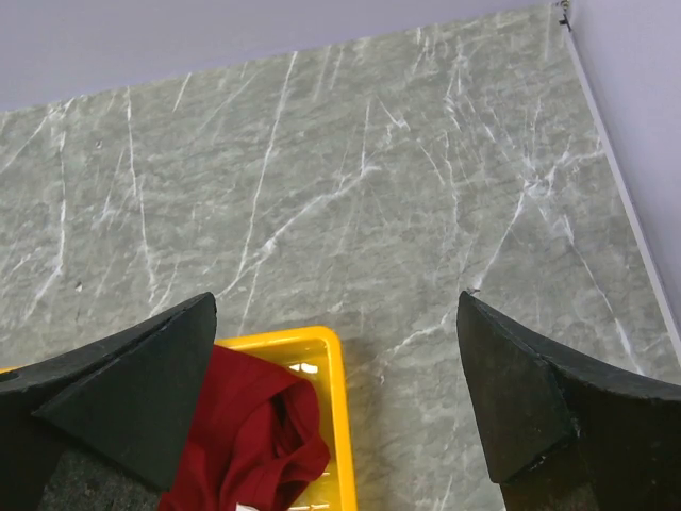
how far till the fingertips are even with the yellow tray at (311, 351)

Approximately 10.2 cm.

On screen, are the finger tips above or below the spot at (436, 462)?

The finger tips appear above the spot at (436, 462) in the shot.

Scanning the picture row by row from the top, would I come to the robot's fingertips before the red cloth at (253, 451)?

Yes.

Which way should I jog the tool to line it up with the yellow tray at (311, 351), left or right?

Should be left.

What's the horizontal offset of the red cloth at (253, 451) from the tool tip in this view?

For the red cloth at (253, 451): 7.4 cm left.

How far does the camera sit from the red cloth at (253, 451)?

Its depth is about 34.9 cm.

